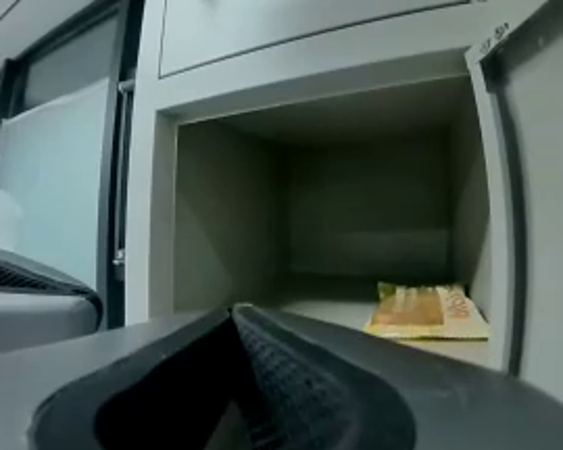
Which of pixel [466, 226] and pixel [457, 26] is at the front, depth-wise?
1: pixel [466, 226] 2: pixel [457, 26]
2: pixel [457, 26]
Which of pixel [44, 151] and pixel [451, 9] is at the front, depth-wise?
1: pixel [44, 151] 2: pixel [451, 9]
2: pixel [451, 9]
Which of pixel [453, 242] and pixel [121, 94] is at the front, depth-wise?
1: pixel [453, 242] 2: pixel [121, 94]
1: pixel [453, 242]
How far does the camera sit from pixel [86, 278]?
1: 1399 millimetres 2: 6664 millimetres 3: 3053 millimetres
1: 1399 millimetres
